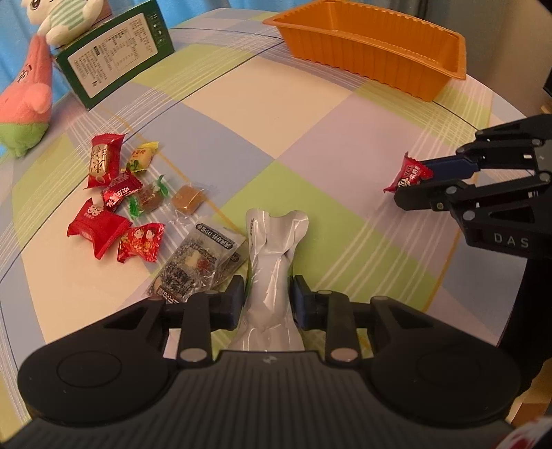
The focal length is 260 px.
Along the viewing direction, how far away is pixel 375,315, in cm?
The depth of pixel 375,315 is 8.4 cm.

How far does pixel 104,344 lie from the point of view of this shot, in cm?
The photo places pixel 104,344 at a depth of 5.6 cm.

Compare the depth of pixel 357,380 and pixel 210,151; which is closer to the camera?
In the comparison between pixel 357,380 and pixel 210,151, the closer to the camera is pixel 357,380.

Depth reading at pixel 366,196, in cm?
The estimated depth of pixel 366,196 from the camera is 20.4 cm.

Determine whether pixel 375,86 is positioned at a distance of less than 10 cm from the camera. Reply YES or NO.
NO

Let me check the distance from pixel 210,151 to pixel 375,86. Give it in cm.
Pixel 375,86 lies at a distance from pixel 210,151 of about 22.5 cm.

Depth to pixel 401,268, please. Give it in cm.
In this image, the depth of pixel 401,268 is roughly 17.0 cm.

